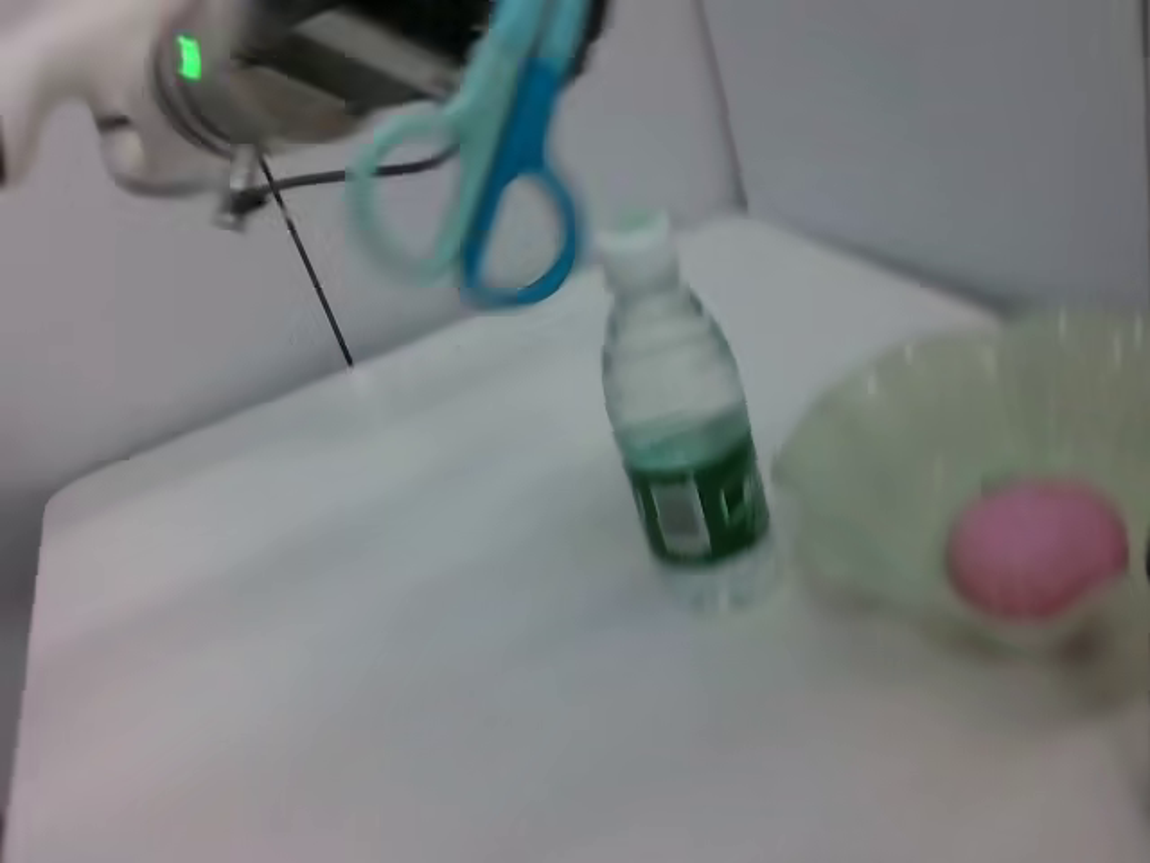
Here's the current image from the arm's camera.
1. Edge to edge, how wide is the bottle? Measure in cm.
About 6 cm.
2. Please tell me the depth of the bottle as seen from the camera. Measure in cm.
About 45 cm.
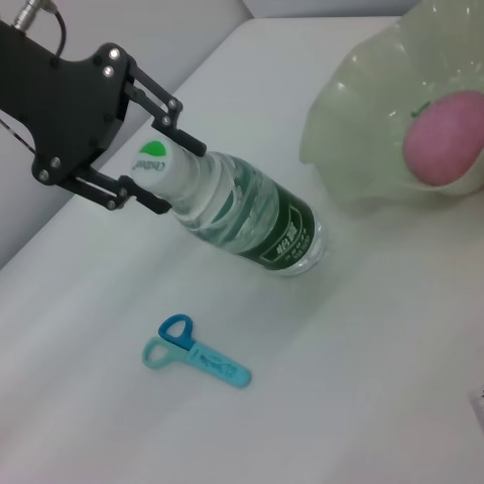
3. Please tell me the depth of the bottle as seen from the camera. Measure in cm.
About 38 cm.
